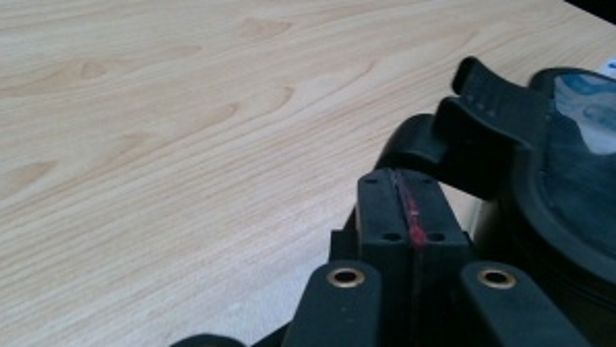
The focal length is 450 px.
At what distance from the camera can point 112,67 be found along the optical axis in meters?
0.235

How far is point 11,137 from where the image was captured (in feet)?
0.626

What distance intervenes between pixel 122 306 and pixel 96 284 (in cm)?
1.3

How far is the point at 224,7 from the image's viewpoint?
0.989 feet

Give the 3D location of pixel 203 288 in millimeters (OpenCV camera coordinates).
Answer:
(-34, 38, 151)

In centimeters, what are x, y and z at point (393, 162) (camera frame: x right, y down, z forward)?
(2.0, -0.3, 10.4)

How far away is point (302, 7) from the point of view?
320 mm

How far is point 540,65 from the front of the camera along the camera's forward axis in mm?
310

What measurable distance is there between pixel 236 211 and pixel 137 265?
0.131 ft

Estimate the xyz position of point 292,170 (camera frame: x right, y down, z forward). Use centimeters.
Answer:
(-0.6, -0.1, 19.7)

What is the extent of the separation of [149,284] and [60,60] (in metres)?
0.142

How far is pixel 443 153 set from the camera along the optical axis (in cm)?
9.9

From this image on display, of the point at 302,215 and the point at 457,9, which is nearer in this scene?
the point at 302,215

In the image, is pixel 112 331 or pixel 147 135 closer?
pixel 112 331

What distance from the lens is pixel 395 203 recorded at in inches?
3.48

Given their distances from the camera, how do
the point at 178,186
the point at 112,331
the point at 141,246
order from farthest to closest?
1. the point at 178,186
2. the point at 141,246
3. the point at 112,331

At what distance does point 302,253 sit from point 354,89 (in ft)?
0.387

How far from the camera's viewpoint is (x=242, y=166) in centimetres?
19.5

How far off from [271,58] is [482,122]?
7.45 inches

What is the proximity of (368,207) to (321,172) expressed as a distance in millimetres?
111

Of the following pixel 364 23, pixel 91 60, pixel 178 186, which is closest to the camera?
pixel 178 186

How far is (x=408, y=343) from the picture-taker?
0.258 feet
